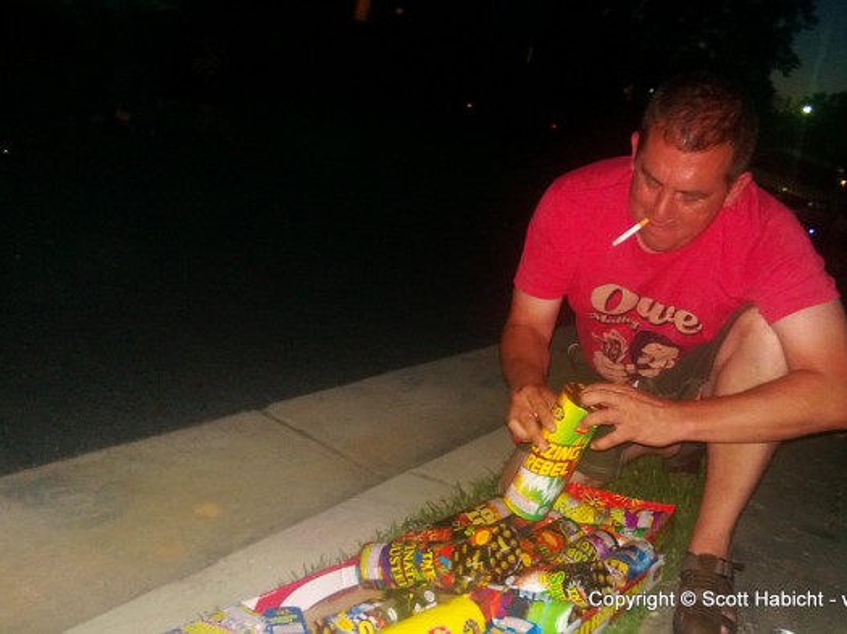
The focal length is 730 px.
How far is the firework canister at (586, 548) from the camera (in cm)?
213.5
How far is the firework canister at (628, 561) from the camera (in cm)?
213.7
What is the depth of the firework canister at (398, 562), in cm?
193.4
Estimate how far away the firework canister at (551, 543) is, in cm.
214.5
